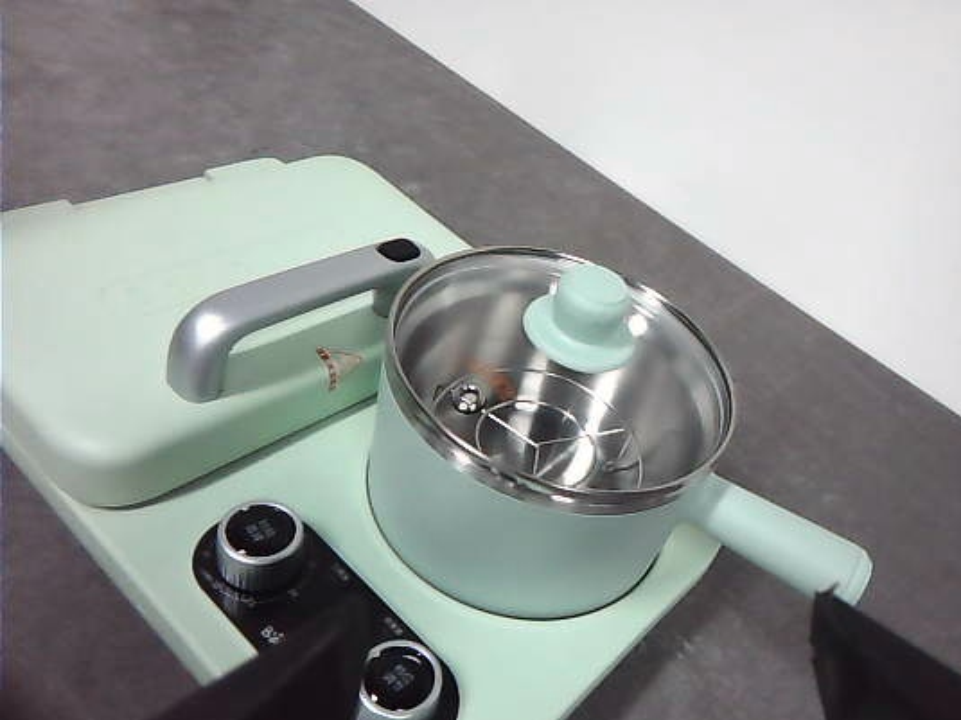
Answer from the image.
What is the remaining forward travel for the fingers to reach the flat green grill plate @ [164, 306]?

Ignoring sideways offset, the flat green grill plate @ [164, 306] is ahead of the fingertips along the gripper's pointing direction by 27.5 cm.

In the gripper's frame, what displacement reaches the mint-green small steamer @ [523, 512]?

The fingertips will meet the mint-green small steamer @ [523, 512] after a gripper-frame move of 2.6 cm to the left, 7.1 cm down and 17.5 cm forward.

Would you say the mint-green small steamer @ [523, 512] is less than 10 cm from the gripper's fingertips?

No

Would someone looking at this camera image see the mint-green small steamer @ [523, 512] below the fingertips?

No.

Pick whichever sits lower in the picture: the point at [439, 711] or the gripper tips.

The point at [439, 711] is lower in the picture.

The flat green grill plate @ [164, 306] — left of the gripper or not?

Yes

